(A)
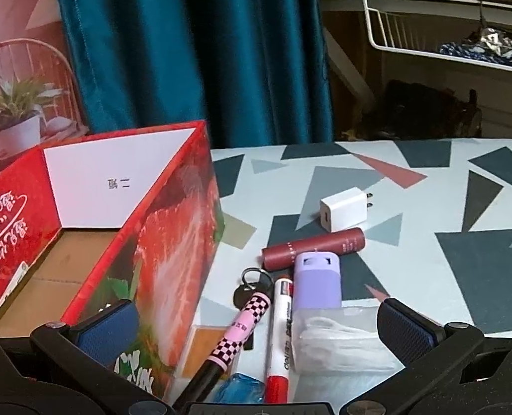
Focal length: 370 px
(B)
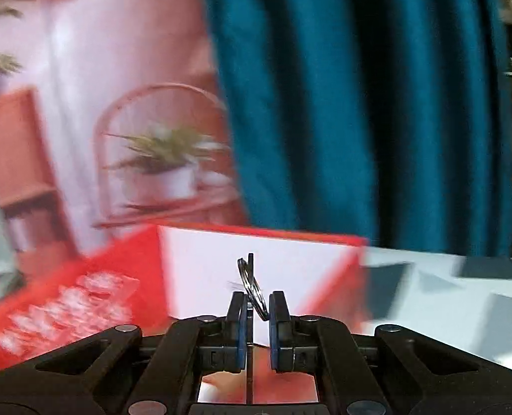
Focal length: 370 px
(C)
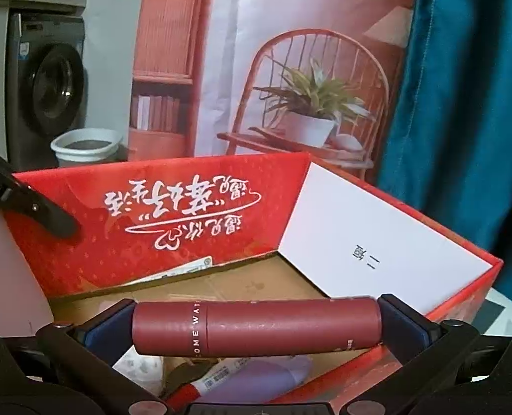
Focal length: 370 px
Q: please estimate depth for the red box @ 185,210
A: 0.345m
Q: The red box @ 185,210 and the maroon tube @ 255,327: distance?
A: 0.236m
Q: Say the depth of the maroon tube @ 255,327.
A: 0.121m
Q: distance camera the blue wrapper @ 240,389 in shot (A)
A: 0.250m
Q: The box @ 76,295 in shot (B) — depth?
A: 0.323m
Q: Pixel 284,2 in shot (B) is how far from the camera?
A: 0.476m
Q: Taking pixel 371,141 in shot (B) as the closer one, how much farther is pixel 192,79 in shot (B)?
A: 0.533m
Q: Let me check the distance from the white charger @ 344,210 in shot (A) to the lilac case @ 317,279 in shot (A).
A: 0.111m
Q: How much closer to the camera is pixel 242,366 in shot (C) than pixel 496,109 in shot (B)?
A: 0.252m
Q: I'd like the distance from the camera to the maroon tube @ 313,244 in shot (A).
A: 0.369m
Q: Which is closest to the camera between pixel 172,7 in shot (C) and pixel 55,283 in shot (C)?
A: pixel 55,283 in shot (C)
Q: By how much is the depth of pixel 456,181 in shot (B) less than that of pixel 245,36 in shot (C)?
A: 0.448m
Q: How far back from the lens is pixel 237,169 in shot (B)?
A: 0.651m
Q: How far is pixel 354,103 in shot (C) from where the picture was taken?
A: 1.076m
